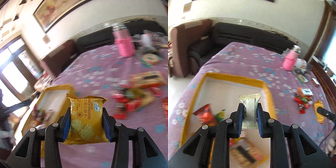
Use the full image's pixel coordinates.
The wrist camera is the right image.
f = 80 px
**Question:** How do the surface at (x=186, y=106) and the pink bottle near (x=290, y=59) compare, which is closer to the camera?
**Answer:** the surface at (x=186, y=106)

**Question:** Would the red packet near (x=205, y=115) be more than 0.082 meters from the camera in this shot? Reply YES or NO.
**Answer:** YES

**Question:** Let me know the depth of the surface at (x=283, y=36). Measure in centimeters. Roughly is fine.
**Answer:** 138 centimeters

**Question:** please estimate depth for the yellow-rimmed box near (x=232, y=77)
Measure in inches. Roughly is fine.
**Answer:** 11 inches

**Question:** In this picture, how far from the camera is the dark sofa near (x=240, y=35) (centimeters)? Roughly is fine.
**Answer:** 126 centimeters

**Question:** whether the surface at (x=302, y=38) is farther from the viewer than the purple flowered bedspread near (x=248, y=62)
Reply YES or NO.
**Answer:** YES

